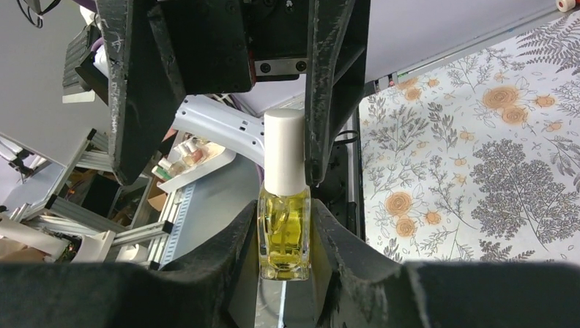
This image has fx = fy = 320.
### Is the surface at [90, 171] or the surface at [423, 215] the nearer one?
In the comparison between the surface at [90, 171] and the surface at [423, 215], the closer to the camera is the surface at [423, 215].

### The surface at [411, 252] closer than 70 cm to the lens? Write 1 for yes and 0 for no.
1

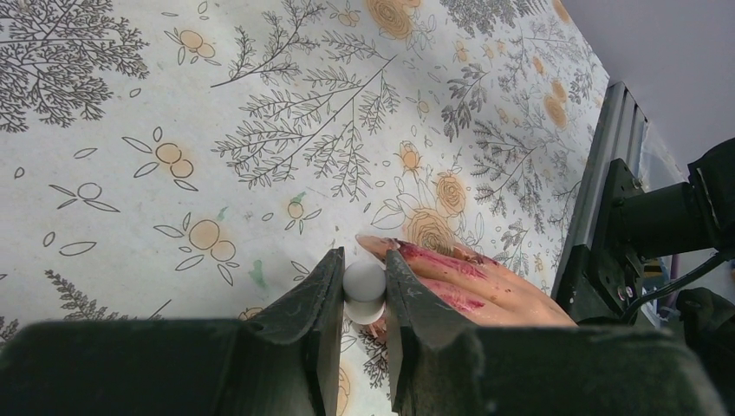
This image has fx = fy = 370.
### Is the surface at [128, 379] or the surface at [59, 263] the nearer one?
In the comparison between the surface at [128, 379] and the surface at [59, 263], the closer to the camera is the surface at [128, 379].

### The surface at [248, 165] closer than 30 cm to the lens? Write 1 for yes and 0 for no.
1

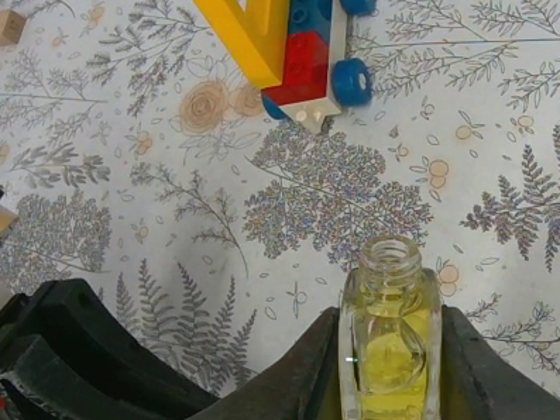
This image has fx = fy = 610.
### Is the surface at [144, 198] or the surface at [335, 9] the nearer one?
In the comparison between the surface at [144, 198] and the surface at [335, 9], the closer to the camera is the surface at [335, 9].

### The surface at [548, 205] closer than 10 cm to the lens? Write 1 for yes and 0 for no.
0

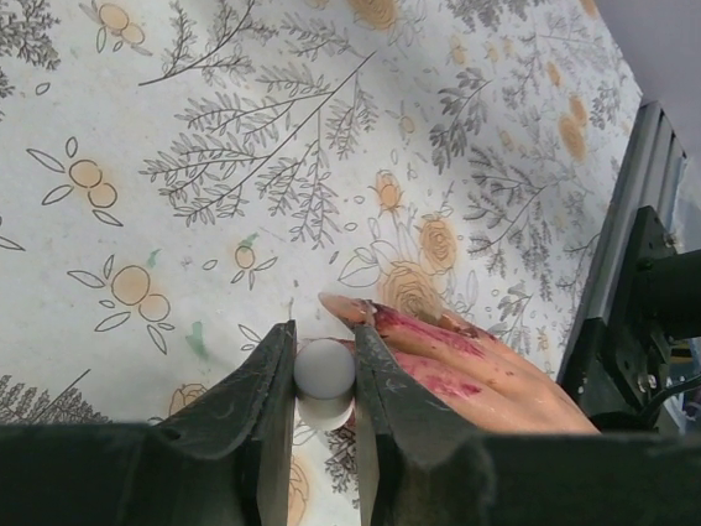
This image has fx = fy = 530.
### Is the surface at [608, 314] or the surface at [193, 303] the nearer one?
In the comparison between the surface at [608, 314] and the surface at [193, 303], the closer to the camera is the surface at [193, 303].

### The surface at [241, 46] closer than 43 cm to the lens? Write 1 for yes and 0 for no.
1

